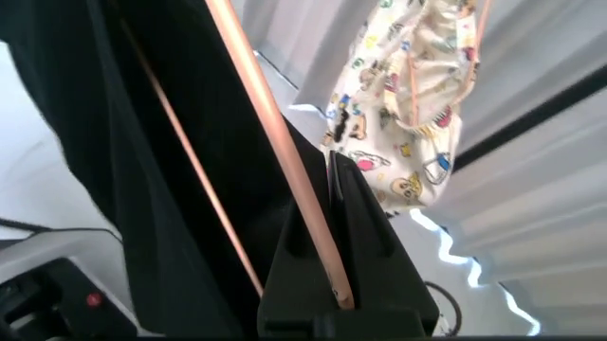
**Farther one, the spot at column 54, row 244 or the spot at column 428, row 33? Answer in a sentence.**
Of the spot at column 54, row 244 and the spot at column 428, row 33, the more remote from the camera is the spot at column 54, row 244.

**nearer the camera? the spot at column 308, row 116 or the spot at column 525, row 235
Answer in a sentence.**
In the comparison between the spot at column 308, row 116 and the spot at column 525, row 235, the closer to the camera is the spot at column 525, row 235.

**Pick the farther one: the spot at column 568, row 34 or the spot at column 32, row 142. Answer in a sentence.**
Depth comparison of the spot at column 568, row 34 and the spot at column 32, row 142: the farther is the spot at column 32, row 142.

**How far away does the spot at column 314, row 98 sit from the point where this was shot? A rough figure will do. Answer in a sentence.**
The spot at column 314, row 98 appears at a camera distance of 151 cm.

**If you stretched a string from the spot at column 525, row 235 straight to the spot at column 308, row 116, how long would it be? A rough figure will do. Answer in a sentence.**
The spot at column 308, row 116 lies at a distance from the spot at column 525, row 235 of about 105 cm.

